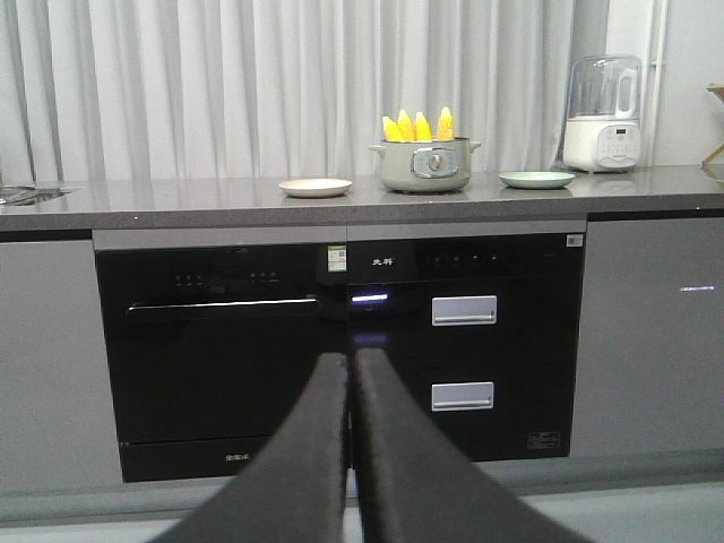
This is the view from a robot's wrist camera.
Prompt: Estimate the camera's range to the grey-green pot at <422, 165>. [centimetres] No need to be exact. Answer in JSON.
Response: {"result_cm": 138}

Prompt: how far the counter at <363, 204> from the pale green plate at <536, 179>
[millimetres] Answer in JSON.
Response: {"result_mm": 477}

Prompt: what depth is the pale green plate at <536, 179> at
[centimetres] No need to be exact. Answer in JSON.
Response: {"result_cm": 145}

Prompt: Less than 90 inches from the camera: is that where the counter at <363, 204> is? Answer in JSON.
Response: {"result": true}

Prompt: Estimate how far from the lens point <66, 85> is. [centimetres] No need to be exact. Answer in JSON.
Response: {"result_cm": 176}

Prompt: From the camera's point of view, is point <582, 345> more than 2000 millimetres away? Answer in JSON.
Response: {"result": false}

